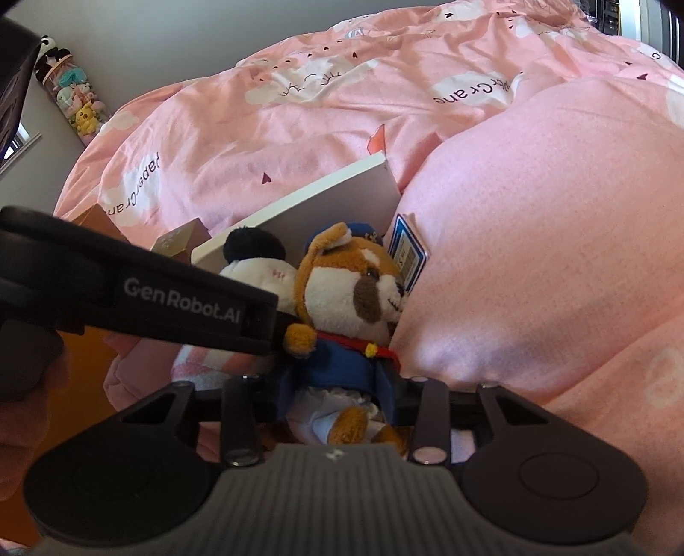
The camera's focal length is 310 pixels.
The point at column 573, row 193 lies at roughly 8.5 centimeters from the camera.
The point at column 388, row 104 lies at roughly 33.8 centimeters from the camera.
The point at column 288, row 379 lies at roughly 10.5 centimeters from the camera.
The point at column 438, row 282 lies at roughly 11.7 centimeters from the camera.
